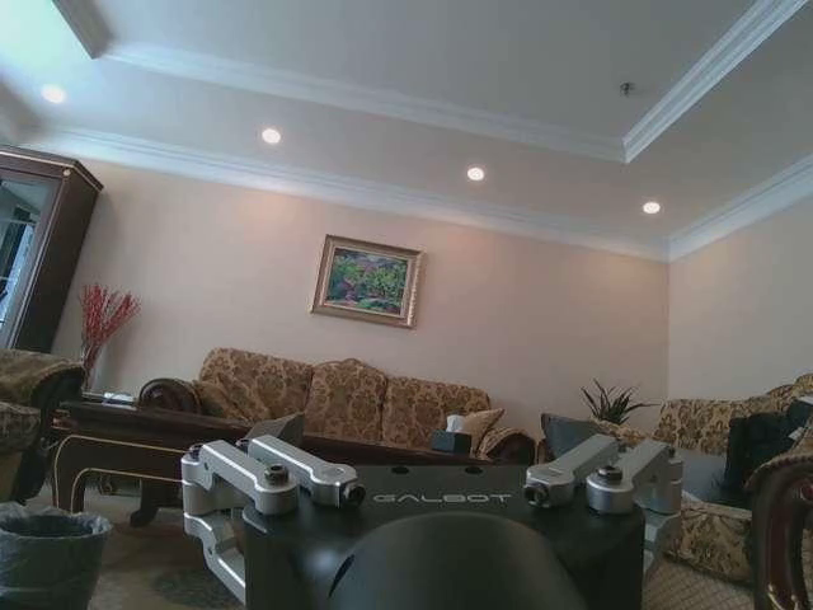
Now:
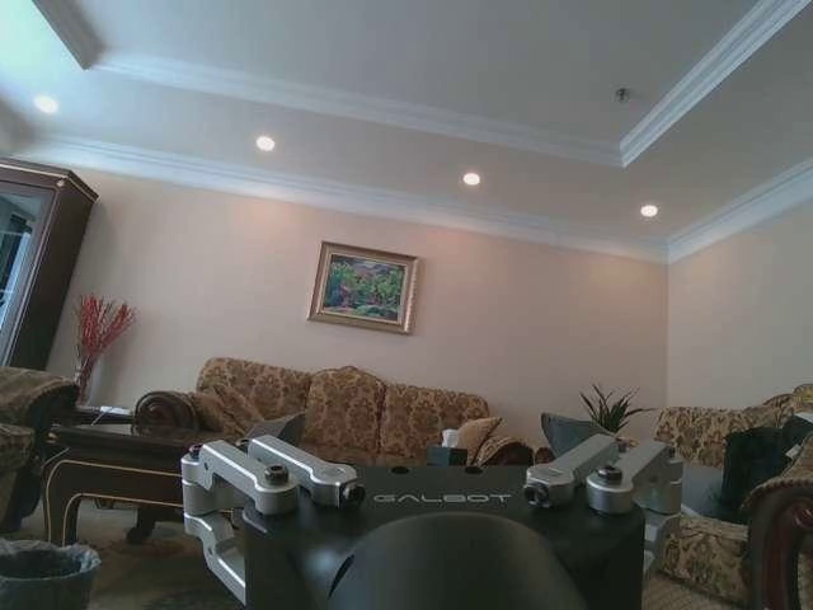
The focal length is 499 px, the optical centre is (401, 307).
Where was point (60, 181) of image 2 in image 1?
[66, 170]
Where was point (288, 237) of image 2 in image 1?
[292, 230]
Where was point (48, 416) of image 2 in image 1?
[55, 397]
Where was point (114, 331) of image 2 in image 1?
[118, 320]
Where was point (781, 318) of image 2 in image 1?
[782, 313]
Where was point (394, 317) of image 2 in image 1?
[397, 310]
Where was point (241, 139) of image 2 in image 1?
[246, 131]
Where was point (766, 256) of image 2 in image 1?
[767, 252]
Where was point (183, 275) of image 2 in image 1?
[187, 266]
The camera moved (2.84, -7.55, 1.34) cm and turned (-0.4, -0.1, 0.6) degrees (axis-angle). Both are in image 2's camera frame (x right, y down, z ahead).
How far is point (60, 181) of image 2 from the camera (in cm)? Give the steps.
Match in image 1: (66, 170)
Lens distortion: small
Without the rotation = (66, 170) rotated by (0.4, 0.1, -0.6) degrees = (65, 170)
Disparity in y = 170 - 181 = -11 px
Pixels from centre = 170 - 307 = -137 px
Depth = (focal length * move down - pixels from centre * move ahead) / disparity = (499 * (-7.55) - (-137) * 1.34) / (-11) = (-3767.45 - (-183.58)) / (-11) = -3583.87 / (-11) = 325.8 cm
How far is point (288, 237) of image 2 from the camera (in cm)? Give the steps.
Match in image 1: (292, 230)
Lens distortion: small
Without the rotation = (292, 230) rotated by (0.4, 0.1, -0.6) degrees = (292, 228)
Disparity in y = 228 - 237 = -9 px, too small to triangulate
Estimated depth ~ 385.2 cm
